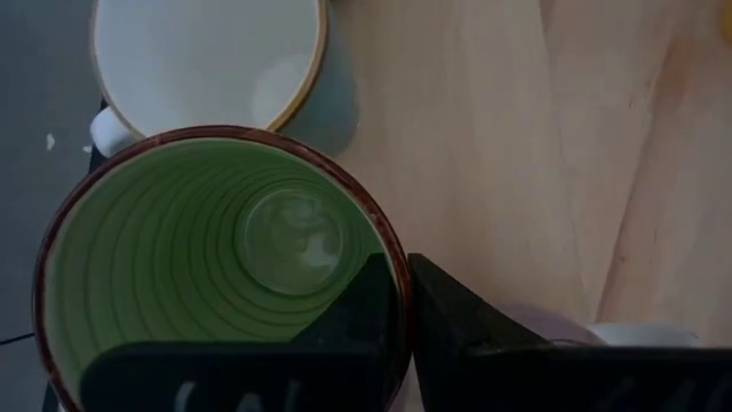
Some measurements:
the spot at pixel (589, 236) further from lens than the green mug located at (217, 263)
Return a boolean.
true
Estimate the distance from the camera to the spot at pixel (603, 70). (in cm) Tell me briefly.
Somewhere near 34.9 cm.
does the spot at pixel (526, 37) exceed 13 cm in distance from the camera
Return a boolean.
true
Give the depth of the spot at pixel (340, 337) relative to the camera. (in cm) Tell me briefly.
6.1 cm from the camera.
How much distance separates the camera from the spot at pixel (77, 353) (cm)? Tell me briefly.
Somewhere near 10.1 cm.
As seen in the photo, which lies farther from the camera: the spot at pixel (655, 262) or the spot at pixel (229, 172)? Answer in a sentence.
The farther one is the spot at pixel (655, 262).
